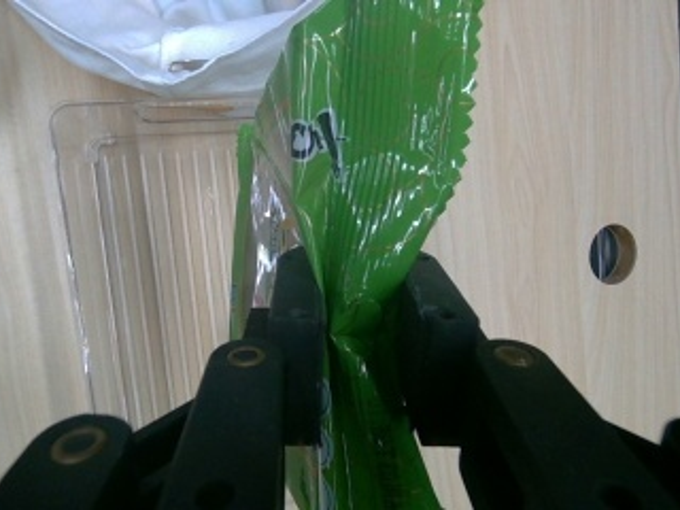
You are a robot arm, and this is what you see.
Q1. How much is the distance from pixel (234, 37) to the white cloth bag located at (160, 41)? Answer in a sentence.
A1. The segment joining pixel (234, 37) and the white cloth bag located at (160, 41) has a length of 34 millimetres.

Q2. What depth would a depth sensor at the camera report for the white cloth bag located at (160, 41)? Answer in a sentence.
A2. The photo places the white cloth bag located at (160, 41) at a depth of 207 millimetres.

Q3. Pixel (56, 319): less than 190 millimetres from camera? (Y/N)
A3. N.

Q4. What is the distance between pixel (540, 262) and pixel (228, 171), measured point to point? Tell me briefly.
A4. Going straight from pixel (540, 262) to pixel (228, 171) covers 248 millimetres.

